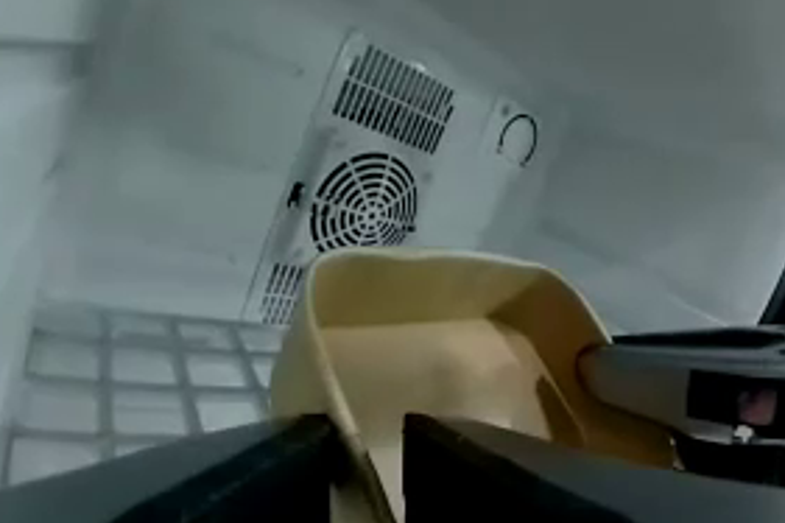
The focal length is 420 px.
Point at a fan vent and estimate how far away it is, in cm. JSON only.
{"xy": [395, 99], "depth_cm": 26.9}
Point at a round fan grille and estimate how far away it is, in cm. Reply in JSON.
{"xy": [364, 202], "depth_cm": 27.0}
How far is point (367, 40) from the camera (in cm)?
24.4
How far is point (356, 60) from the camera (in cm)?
24.5
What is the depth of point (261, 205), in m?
0.249
